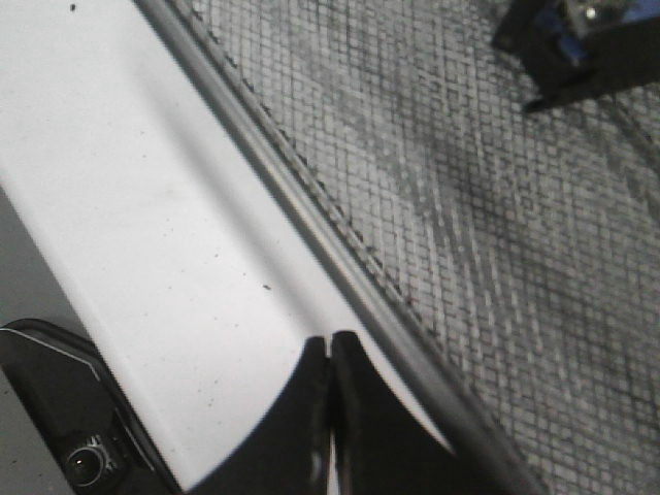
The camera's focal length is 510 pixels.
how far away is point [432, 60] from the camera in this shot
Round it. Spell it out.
Twenty-one centimetres.
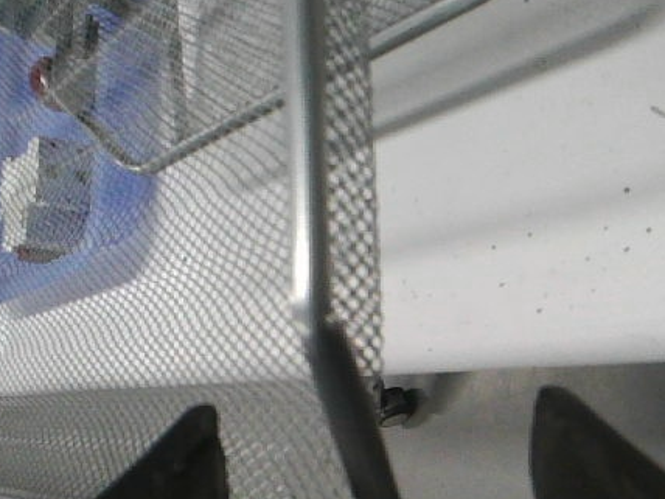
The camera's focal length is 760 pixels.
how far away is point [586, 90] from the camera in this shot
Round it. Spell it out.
Twenty-two centimetres.
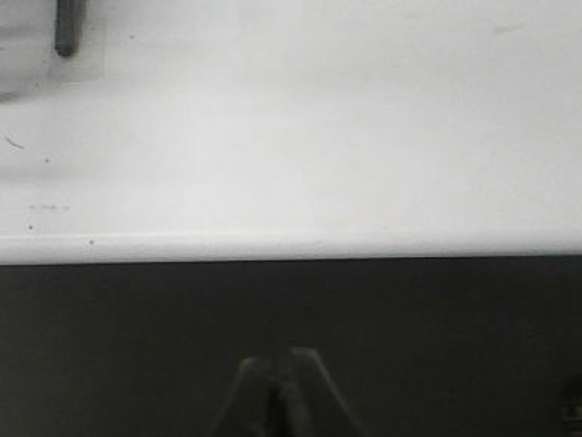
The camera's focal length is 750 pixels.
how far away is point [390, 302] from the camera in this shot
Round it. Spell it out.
One hundred eleven centimetres.
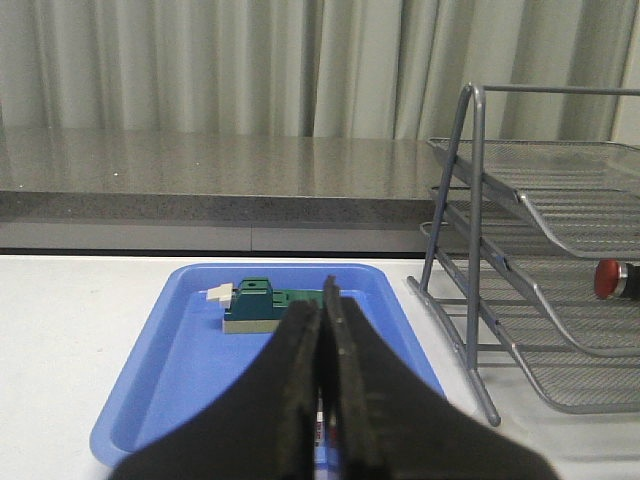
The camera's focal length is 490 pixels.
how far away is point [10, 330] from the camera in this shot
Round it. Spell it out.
Fifty-two centimetres.
